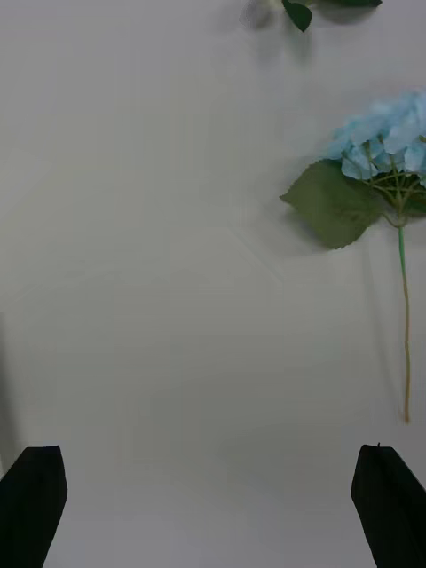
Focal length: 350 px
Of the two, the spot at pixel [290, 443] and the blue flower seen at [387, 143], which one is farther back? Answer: the spot at pixel [290, 443]
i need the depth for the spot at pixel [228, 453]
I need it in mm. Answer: 336 mm
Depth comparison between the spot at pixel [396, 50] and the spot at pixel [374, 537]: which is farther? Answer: the spot at pixel [396, 50]
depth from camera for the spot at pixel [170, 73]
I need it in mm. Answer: 343 mm
